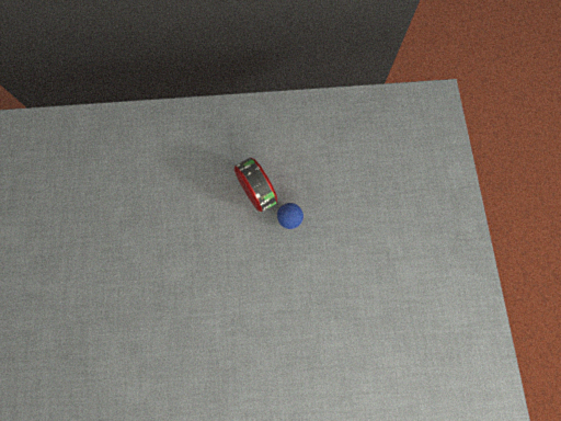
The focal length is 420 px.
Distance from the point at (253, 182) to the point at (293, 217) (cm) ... 9
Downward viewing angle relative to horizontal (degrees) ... 74
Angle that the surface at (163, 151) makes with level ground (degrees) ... 0
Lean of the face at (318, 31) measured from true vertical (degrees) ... 0
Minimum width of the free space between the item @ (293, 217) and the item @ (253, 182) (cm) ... 1
